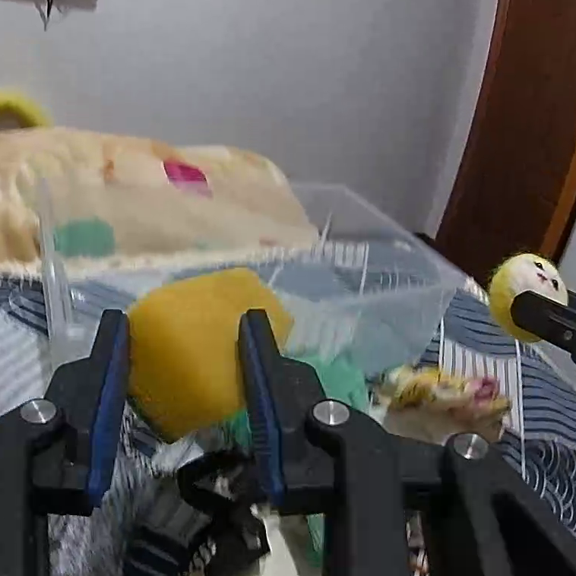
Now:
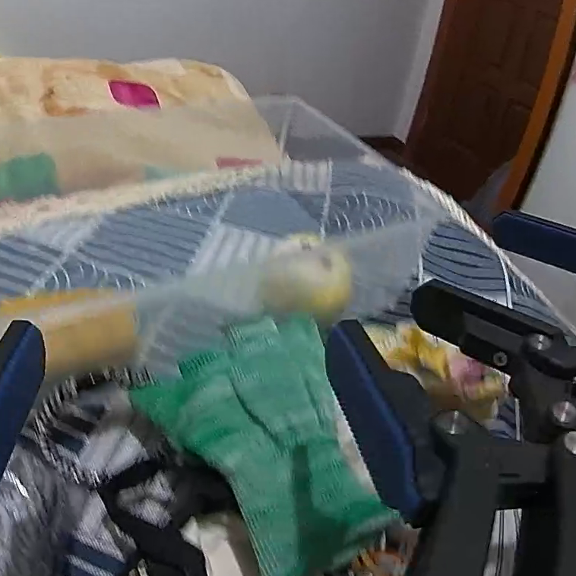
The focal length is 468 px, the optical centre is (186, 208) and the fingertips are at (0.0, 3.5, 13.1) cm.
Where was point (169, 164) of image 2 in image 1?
[217, 240]
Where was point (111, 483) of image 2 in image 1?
[187, 473]
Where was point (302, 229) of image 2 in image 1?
[340, 300]
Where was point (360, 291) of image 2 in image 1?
[389, 349]
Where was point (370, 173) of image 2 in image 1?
[402, 255]
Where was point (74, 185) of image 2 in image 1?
[133, 250]
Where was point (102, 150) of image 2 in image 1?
[157, 222]
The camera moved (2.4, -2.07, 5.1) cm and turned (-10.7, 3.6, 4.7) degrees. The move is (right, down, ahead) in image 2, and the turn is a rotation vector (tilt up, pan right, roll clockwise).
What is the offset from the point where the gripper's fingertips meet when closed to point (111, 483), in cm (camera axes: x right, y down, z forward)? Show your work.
Same point in image 1: (187, 473)
Lens distortion: noticeable, but triangulation still works here
With the camera's turn undone = (187, 473) rotated by (10.7, -3.6, -4.7) degrees = (175, 368)
Shift in y = 368 − 483 = -115 px
Pixels from centre = 368 − 208 = 160 px
Depth = (focal length × move down − pixels from centre × move ahead) ÷ shift = (468 × (-2.07) − 160 × 5.1) ÷ (-115) = (-968.76 − 816) ÷ (-115) = -1784.76 ÷ (-115) = 15.5 cm
Right of the camera ≈ -2.9 cm
Down from the camera ≈ 10.5 cm
Offset = (right, down, depth) − fingertips = (-2.9, 10.5, 15.5) − (0.0, 3.5, 13.1) = (-2.9, 7.0, 2.4) cm
Between the fingers? no
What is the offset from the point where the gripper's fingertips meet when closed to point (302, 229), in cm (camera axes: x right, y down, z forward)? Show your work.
Same point in image 1: (340, 300)
Lens distortion: too large to triangulate
Depth by eye ≈ 32.8 cm
Right of the camera ≈ 8.3 cm
Down from the camera ≈ 1.5 cm
Offset = (right, down, depth) − fingertips = (8.3, 1.5, 32.8) − (0.0, 3.5, 13.1) = (8.3, -2.0, 19.7) cm
Between the fingers? no
